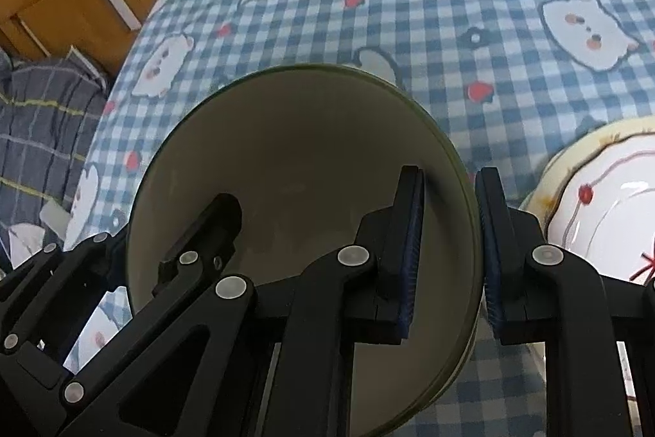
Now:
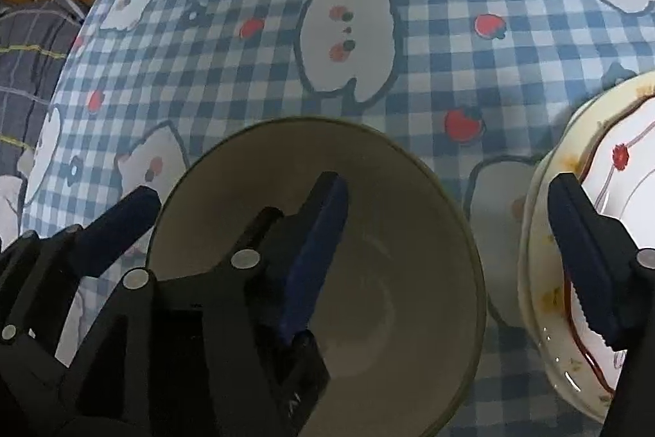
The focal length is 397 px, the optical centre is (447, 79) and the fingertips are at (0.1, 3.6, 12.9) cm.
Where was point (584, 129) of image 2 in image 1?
[556, 174]
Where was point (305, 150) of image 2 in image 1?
[341, 204]
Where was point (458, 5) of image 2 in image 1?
[452, 75]
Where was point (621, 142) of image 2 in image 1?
[586, 183]
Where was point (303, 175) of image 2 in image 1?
[339, 222]
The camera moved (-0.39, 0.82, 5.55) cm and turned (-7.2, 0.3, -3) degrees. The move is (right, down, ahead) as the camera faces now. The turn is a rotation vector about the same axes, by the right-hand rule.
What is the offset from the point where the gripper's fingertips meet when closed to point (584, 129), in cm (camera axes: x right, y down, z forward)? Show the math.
Same point in image 1: (556, 174)
Lens distortion: small
Corrected for the turn = (556, 174) rotated by (7.2, -0.3, 3) degrees = (548, 128)
Disparity in x = 548 - 584 = -36 px
Pixels from centre = 548 - 447 = 101 px
Depth = (focal length × move right - pixels from centre × move ahead) / disparity = (397 × (-0.39) - 101 × 5.55) / (-36) = (-154.83 - 560.55) / (-36) = -715.38 / (-36) = 19.9 cm
Right of the camera ≈ 7.2 cm
Down from the camera ≈ 2.6 cm
From the fingertips = (right, down, depth) - fingertips = (7.2, 2.6, 19.9) - (0.1, 3.6, 12.9) = (7.1, -1.0, 7.0) cm
Would closing now pinch that exact spot? no
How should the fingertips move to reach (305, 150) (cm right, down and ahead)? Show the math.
Same point in image 1: (341, 204)
Lens distortion: small
Corrected for the turn = (341, 204) rotated by (7.2, -0.3, 3) degrees = (337, 146)
Disparity in x = 337 - 305 = 32 px
Pixels from centre = 337 - 447 = -110 px
Depth = (focal length × move right - pixels from centre × move ahead) / disparity = (397 × (-0.39) - (-110) × 5.55) / 32 = (-154.83 - (-610.5)) / 32 = 455.67 / 32 = 14.2 cm
Right of the camera ≈ -5.4 cm
Down from the camera ≈ 2.7 cm
From the fingertips = (right, down, depth) - fingertips = (-5.4, 2.7, 14.2) - (0.1, 3.6, 12.9) = (-5.5, -0.9, 1.3) cm
Would closing now pinch that exact spot? no
